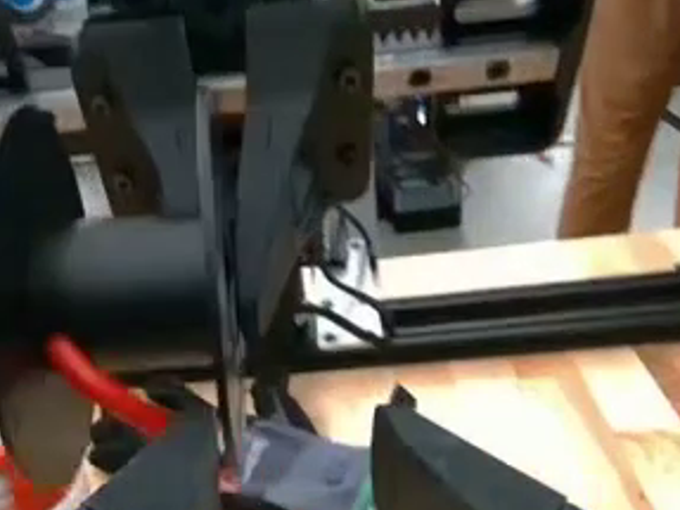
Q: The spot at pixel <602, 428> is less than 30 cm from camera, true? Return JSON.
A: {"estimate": false}
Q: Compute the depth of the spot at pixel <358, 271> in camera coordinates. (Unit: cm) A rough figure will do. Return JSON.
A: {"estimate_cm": 71}
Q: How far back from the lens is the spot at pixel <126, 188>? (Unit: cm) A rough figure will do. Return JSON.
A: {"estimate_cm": 20}
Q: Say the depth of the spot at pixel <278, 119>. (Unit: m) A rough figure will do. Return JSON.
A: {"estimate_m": 0.17}
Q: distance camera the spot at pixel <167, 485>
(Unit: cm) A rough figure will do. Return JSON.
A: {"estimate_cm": 7}
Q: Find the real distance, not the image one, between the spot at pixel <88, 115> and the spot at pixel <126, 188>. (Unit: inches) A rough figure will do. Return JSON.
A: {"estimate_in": 1}
